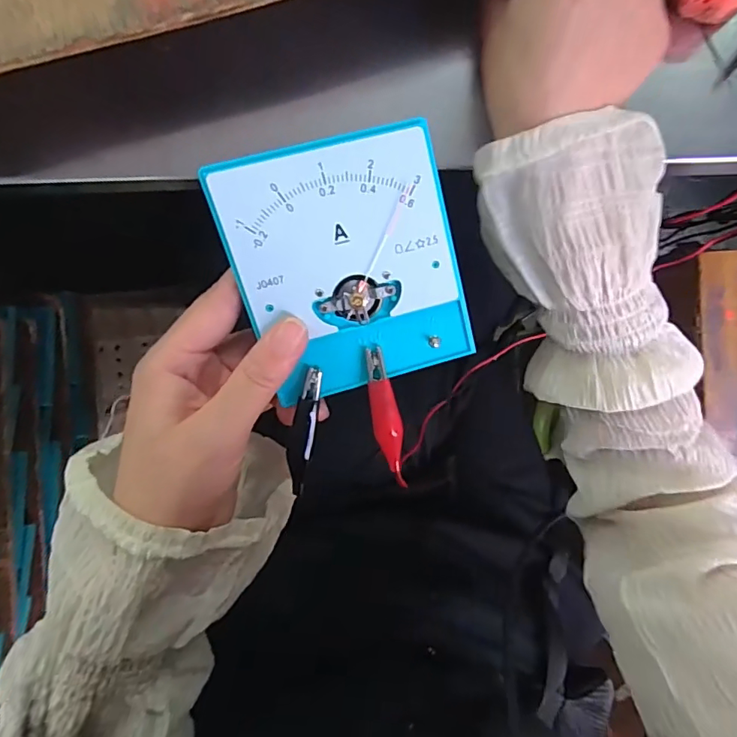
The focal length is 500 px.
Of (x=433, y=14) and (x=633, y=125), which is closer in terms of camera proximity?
(x=633, y=125)

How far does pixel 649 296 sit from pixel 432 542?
0.249 meters

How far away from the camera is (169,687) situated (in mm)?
295

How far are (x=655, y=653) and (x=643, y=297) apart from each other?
0.536ft

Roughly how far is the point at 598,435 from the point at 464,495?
0.207 meters

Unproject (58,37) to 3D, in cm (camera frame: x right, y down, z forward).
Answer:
(-12.0, -13.1, 19.9)

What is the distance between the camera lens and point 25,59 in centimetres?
20.0

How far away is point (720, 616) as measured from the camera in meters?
0.214

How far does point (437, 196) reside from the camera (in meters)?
0.215

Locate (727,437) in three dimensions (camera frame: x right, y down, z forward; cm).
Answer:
(29.0, 5.5, 37.8)

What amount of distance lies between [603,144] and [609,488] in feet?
0.593

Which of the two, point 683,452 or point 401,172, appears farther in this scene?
point 683,452

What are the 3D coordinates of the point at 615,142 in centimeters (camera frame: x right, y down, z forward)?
(11.4, -10.4, 20.8)

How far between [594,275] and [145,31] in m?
0.218

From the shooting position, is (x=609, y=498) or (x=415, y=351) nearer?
(x=415, y=351)

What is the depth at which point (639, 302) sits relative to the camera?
0.778ft

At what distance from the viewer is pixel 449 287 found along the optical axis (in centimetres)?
23.1

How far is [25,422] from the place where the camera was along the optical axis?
50.7 centimetres

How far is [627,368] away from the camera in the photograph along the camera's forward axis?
0.787 ft

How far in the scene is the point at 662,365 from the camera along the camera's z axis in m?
0.237

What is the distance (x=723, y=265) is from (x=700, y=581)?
255mm

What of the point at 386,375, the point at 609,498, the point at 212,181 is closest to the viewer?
the point at 212,181

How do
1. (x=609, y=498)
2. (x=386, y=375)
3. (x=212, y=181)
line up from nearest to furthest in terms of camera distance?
1. (x=212, y=181)
2. (x=386, y=375)
3. (x=609, y=498)
